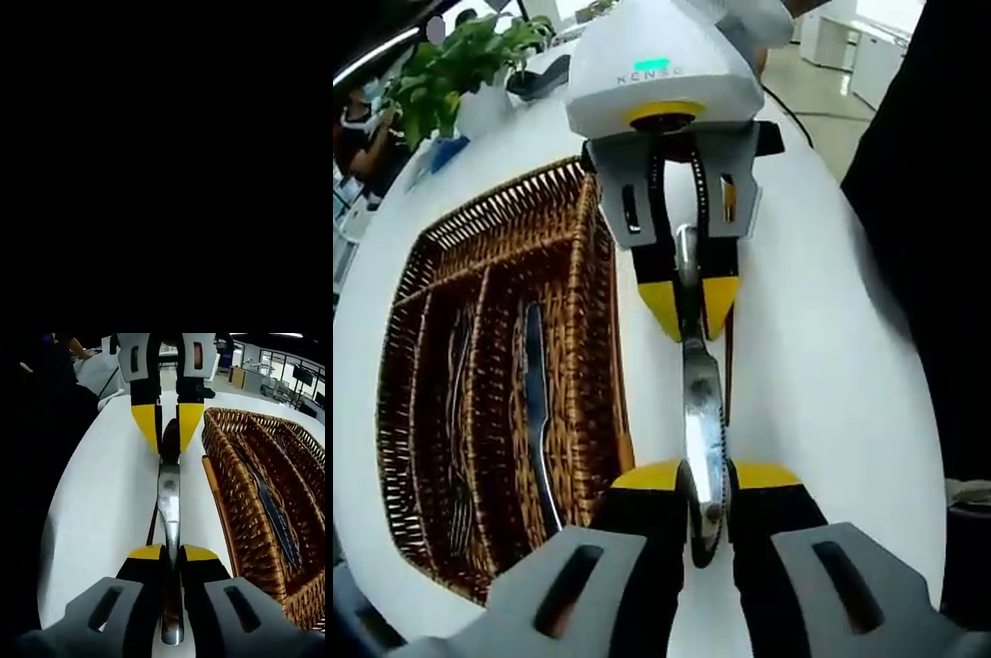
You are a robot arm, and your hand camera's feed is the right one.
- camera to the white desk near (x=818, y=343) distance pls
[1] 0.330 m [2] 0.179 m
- 2
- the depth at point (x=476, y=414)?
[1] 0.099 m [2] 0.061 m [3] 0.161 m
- 3
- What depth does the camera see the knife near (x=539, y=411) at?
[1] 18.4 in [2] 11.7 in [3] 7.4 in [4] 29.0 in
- 3
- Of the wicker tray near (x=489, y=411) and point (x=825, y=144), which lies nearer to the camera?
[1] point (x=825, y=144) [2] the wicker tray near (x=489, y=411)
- 2
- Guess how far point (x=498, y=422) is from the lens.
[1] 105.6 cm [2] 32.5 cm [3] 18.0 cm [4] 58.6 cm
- 3
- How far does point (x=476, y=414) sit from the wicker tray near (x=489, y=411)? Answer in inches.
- 0.6 in
